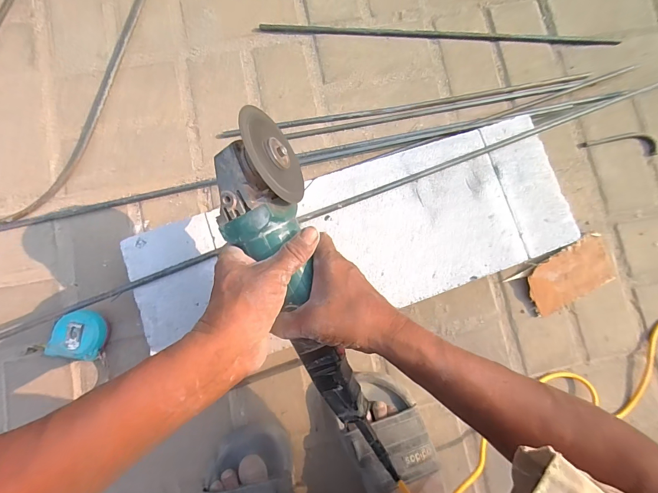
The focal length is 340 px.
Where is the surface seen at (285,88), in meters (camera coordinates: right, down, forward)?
(-0.071, -0.258, 0.549)

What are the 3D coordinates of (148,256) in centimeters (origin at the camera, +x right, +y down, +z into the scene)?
(-23.4, 1.3, 43.6)

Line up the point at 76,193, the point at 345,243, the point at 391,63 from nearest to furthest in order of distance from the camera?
the point at 345,243 → the point at 76,193 → the point at 391,63

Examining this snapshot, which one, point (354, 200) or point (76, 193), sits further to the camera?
point (76, 193)

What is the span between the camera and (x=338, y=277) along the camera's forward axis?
0.300 m

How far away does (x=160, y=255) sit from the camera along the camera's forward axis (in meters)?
0.437

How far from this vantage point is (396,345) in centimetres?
27.3

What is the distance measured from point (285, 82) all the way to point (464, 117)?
0.303 meters

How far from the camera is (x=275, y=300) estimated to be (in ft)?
0.900

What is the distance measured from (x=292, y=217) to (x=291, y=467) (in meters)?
0.360

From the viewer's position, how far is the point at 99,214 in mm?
506

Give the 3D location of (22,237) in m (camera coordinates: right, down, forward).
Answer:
(-0.452, -0.013, 0.495)

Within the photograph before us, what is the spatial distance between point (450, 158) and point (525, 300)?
0.854 ft

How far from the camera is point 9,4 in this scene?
1.705 ft

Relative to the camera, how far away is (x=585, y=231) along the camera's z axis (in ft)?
1.825

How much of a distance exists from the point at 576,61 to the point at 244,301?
2.269 feet

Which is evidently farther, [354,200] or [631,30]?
[631,30]

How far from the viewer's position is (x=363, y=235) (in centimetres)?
45.8

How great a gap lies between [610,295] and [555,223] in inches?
7.47

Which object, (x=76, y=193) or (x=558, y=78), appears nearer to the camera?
(x=76, y=193)

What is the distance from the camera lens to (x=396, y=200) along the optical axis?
465 millimetres

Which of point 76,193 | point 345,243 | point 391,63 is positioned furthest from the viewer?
point 391,63

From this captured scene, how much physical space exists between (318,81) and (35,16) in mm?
454
